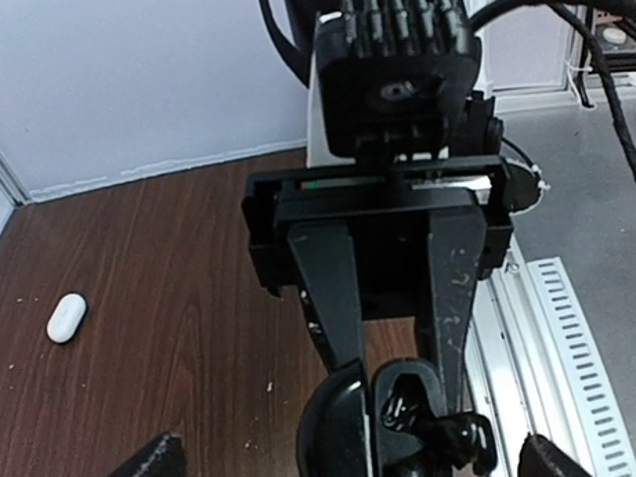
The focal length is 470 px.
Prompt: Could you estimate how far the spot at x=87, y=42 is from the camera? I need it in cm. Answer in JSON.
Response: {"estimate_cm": 59.0}

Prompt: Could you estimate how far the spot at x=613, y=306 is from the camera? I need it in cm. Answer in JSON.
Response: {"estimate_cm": 39.8}

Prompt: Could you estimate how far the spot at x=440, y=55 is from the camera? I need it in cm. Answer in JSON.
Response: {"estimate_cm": 8.7}

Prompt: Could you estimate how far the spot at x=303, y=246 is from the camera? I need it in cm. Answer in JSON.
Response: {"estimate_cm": 14.7}

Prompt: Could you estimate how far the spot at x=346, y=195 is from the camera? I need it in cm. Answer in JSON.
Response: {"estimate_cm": 15.7}

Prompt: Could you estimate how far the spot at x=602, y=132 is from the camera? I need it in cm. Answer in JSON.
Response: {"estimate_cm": 56.5}

